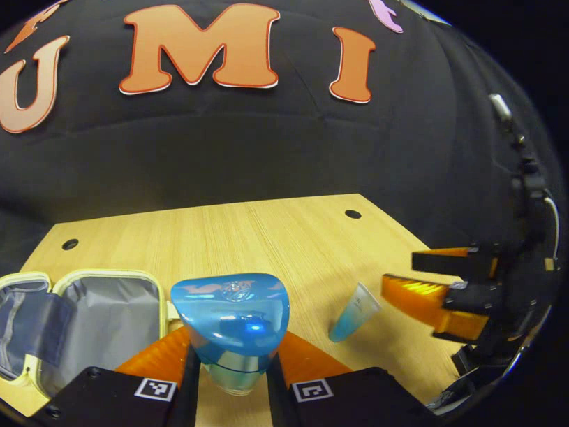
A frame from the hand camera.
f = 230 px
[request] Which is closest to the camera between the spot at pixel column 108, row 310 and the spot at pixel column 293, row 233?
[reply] The spot at pixel column 108, row 310.
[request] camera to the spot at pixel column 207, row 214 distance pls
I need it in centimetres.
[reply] 62.2 cm.
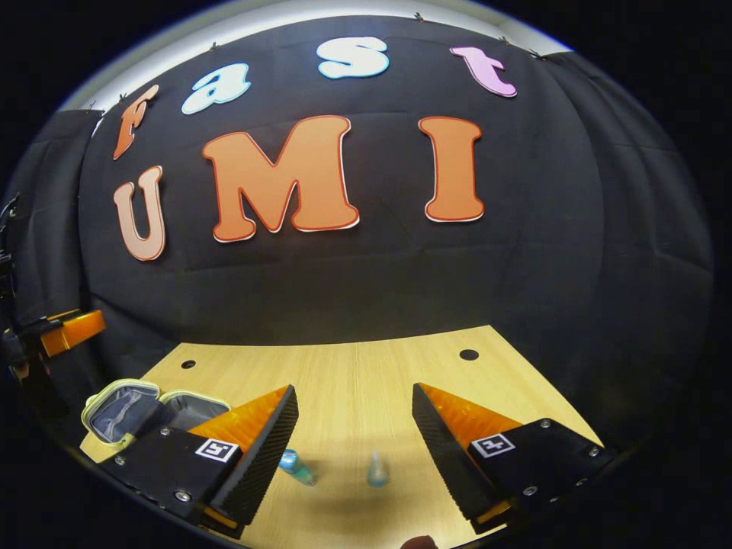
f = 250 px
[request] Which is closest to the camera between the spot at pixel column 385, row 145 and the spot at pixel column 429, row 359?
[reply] The spot at pixel column 385, row 145.
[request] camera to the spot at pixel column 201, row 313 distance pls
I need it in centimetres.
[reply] 61.2 cm.
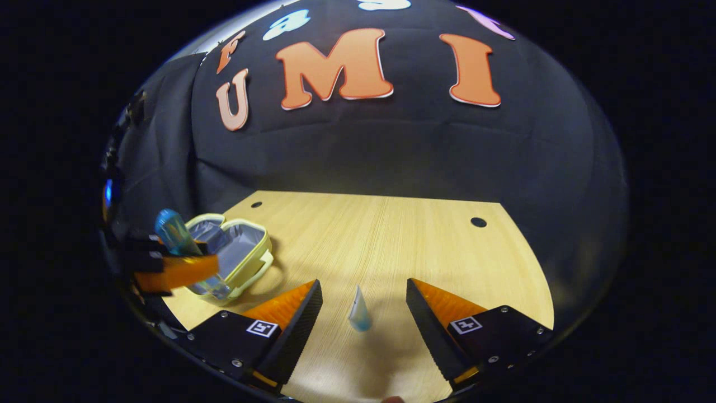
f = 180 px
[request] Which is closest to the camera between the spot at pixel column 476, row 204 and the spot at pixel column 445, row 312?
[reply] The spot at pixel column 445, row 312.
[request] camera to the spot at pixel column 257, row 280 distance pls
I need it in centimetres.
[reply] 34.2 cm.
